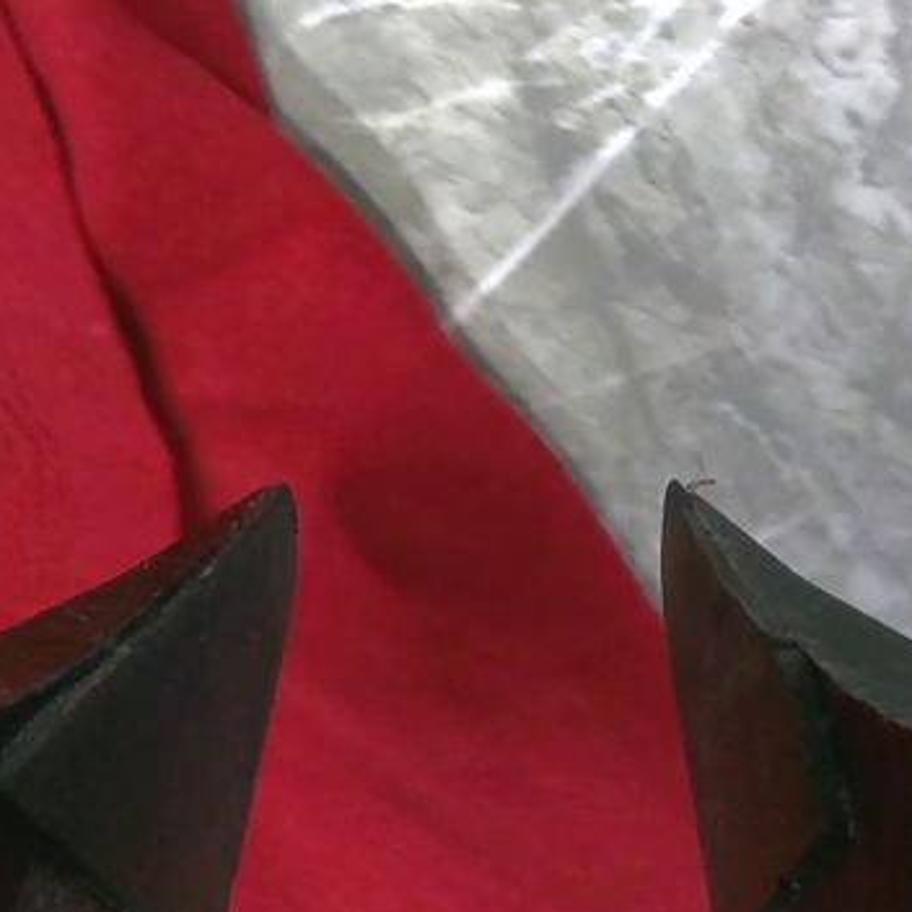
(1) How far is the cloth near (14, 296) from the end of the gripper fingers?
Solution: The cloth near (14, 296) is 2.9 in away.
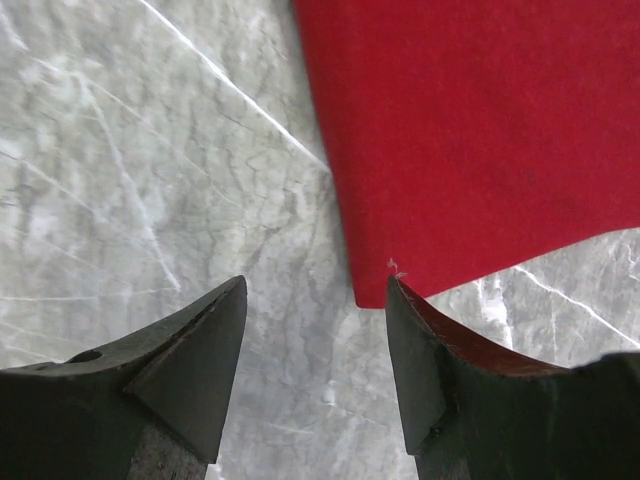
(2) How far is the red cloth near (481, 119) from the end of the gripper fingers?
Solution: The red cloth near (481, 119) is 3.9 in away.
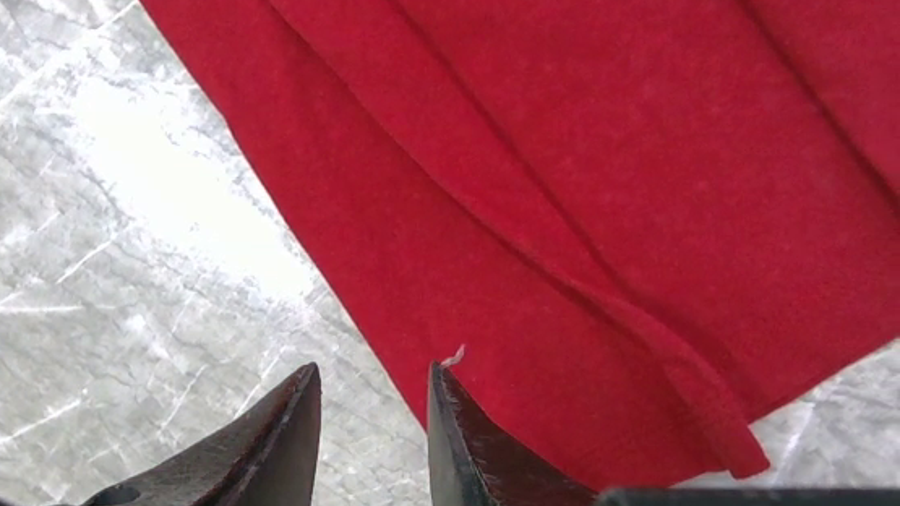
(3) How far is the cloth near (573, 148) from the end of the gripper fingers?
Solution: The cloth near (573, 148) is 4.6 in away.
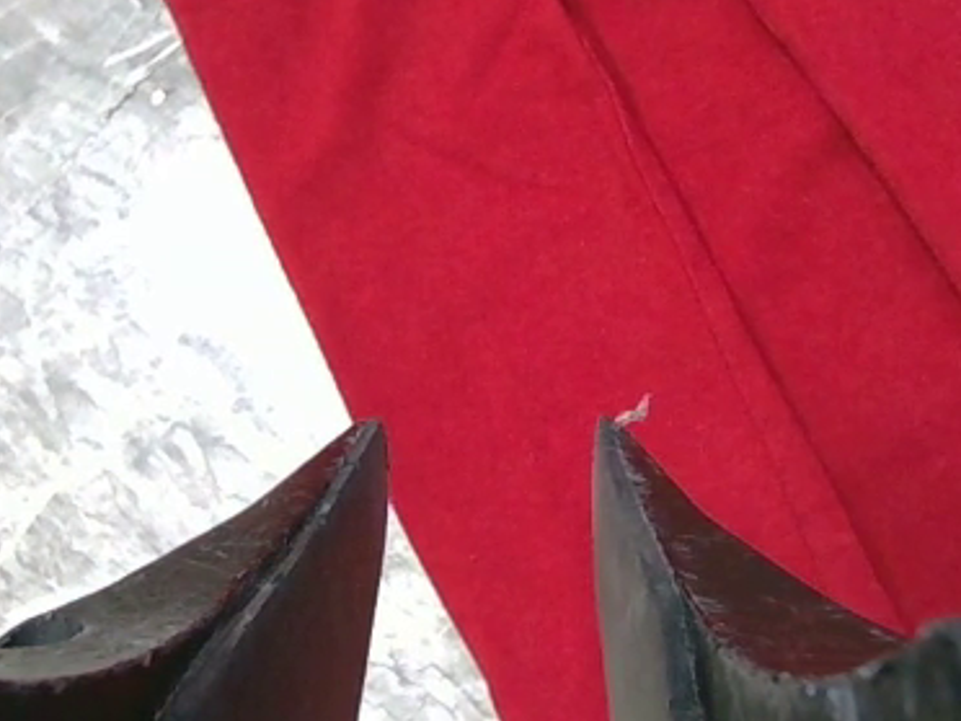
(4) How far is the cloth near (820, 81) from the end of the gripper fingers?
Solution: The cloth near (820, 81) is 6.4 in away.
